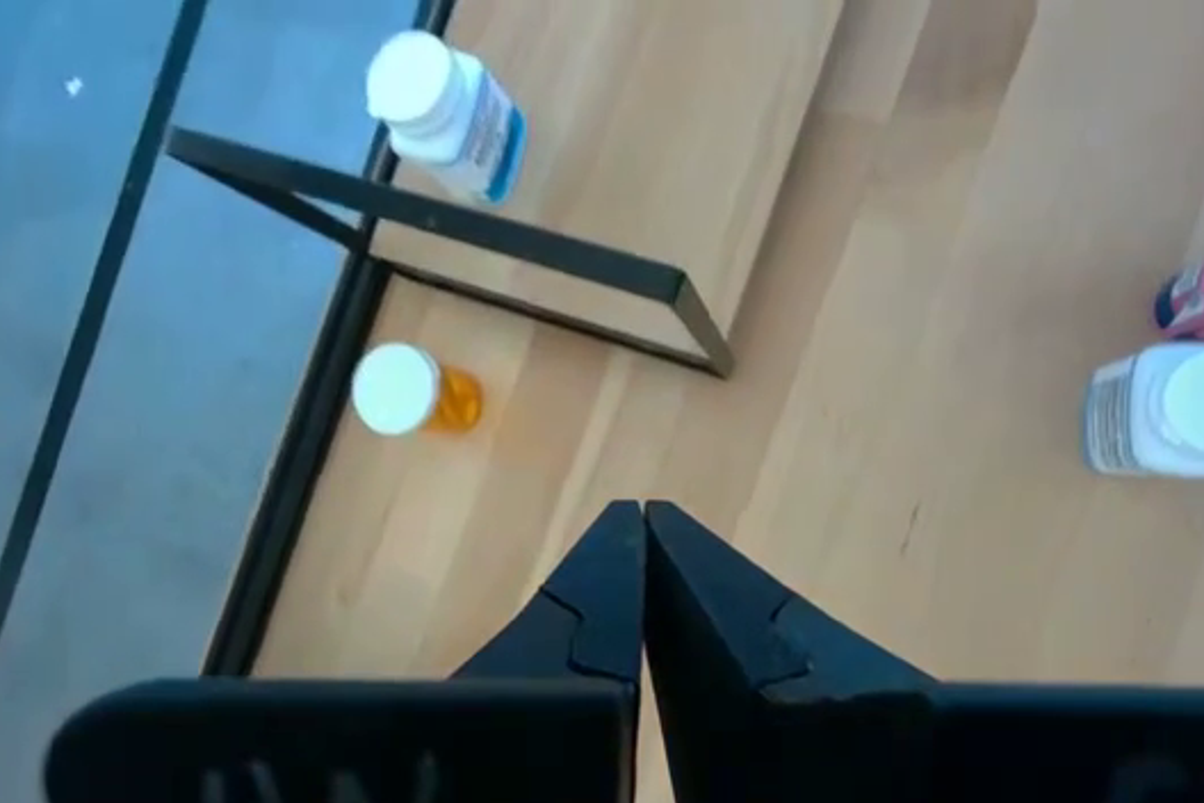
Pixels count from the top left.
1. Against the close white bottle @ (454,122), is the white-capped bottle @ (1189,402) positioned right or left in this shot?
Right.
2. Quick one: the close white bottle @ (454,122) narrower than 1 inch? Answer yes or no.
No.
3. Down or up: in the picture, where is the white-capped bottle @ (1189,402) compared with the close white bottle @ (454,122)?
Down.
